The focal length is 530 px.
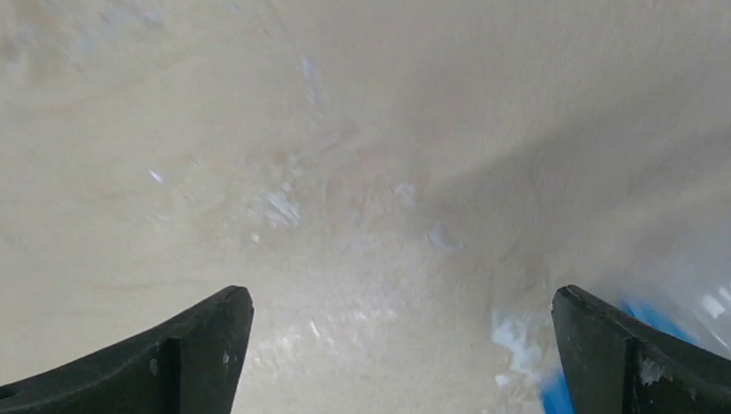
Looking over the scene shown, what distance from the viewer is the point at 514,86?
0.615ft

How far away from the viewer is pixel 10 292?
29.1cm

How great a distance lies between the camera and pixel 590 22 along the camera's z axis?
0.177 m

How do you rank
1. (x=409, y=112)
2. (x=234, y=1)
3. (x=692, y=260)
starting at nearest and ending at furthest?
(x=692, y=260) → (x=409, y=112) → (x=234, y=1)

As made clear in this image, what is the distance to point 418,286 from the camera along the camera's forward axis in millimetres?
205

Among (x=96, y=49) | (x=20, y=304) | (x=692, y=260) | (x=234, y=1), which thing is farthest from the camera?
(x=20, y=304)

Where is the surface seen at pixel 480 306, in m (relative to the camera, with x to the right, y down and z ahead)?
(0.044, 0.038, 0.196)

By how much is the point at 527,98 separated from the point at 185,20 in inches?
5.91

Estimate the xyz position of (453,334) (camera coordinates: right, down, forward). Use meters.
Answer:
(0.034, 0.050, 0.201)

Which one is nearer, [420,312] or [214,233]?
[420,312]

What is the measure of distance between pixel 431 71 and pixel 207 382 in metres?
0.134

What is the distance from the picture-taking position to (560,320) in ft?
0.459

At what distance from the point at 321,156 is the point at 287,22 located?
55mm

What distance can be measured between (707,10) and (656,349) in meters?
0.128

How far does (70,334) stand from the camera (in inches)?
10.90

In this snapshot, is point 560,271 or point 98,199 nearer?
point 560,271

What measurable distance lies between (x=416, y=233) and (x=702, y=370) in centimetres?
13.0

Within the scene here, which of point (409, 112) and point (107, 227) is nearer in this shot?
point (409, 112)

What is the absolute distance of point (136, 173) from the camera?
0.833 feet

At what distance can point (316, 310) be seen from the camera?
222 millimetres

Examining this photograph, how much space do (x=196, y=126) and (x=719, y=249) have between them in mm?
210

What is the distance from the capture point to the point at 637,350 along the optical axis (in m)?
0.092

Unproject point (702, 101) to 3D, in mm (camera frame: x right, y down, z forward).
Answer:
(109, -35, 165)
